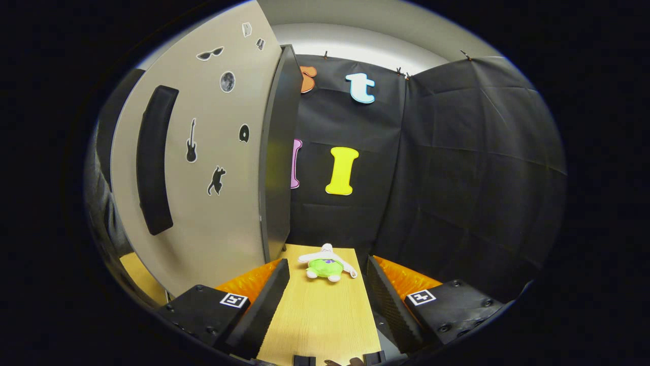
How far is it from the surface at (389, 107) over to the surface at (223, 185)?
Around 977 millimeters.
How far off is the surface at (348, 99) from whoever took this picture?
Around 789 millimeters.
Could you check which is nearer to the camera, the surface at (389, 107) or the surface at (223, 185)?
That's the surface at (223, 185).
